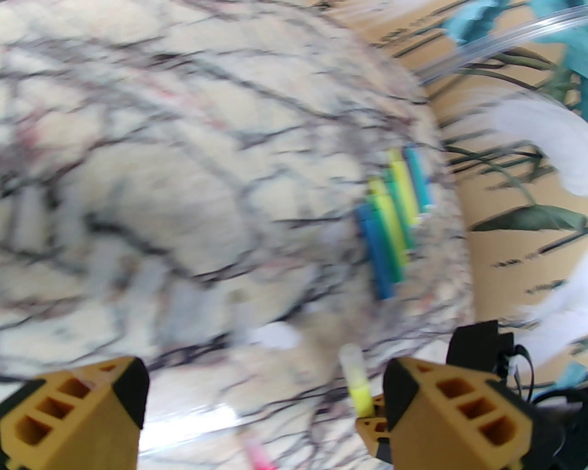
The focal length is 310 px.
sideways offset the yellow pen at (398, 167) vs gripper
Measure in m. 0.209 m right
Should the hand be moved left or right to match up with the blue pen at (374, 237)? Right
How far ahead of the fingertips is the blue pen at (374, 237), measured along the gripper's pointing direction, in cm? 21.6 cm
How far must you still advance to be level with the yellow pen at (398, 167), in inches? 13.0 in
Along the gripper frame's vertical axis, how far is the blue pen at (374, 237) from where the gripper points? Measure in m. 0.076 m down
